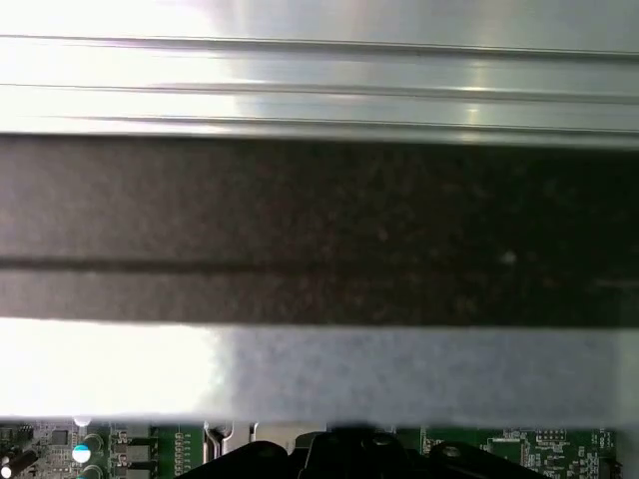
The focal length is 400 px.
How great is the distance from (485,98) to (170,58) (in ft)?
0.521

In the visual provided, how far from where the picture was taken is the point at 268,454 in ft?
0.338

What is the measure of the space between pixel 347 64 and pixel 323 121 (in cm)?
3.1

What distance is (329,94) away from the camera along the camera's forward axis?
19.6cm

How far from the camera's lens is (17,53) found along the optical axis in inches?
7.66

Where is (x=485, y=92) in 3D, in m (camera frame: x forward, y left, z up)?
(0.196, -0.083, 0.076)

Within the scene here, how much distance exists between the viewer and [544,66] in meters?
0.195

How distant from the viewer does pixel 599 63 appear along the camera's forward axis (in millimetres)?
195

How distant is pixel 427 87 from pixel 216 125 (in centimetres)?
10.7

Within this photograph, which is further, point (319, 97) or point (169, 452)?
point (319, 97)

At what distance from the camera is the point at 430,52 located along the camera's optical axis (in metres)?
0.195

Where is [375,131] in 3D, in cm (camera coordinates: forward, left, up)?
(19.6, -2.8, 5.7)

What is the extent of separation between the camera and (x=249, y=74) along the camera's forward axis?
0.196 meters

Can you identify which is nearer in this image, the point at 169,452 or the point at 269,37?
the point at 169,452

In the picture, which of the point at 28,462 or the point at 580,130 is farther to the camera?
the point at 580,130

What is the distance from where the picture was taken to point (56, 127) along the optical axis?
19.6 cm

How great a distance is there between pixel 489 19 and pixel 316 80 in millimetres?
91

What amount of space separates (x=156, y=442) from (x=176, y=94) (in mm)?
165

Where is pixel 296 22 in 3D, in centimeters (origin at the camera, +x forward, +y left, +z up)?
(19.4, 1.2, 11.0)

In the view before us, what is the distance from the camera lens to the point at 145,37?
194 millimetres

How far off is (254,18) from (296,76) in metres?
0.035
